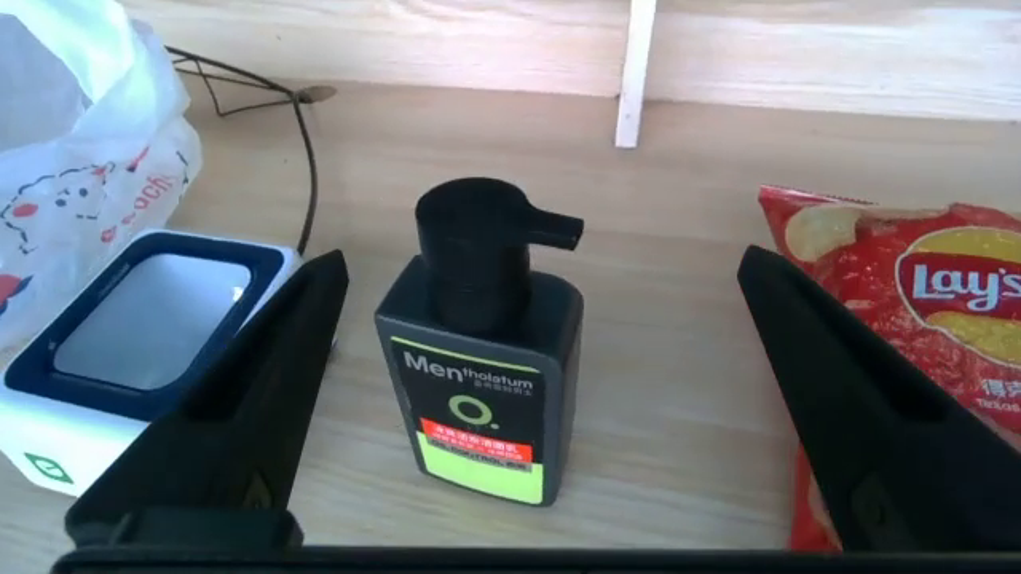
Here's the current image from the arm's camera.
**To line the white barcode scanner up vertically with the bottle at pixel (x=476, y=316) in the picture, must the white barcode scanner slide to the right?**
Yes.

**If the image were wrongly displayed as its mirror image, which way would one look from the bottle at pixel (x=476, y=316) to find the white barcode scanner, right or left?**
Right.

**If each half of the frame held a separate inventory, which half's inventory, right or left, would be missing the white plastic shopping bag at pixel (x=101, y=152)?**
Right.

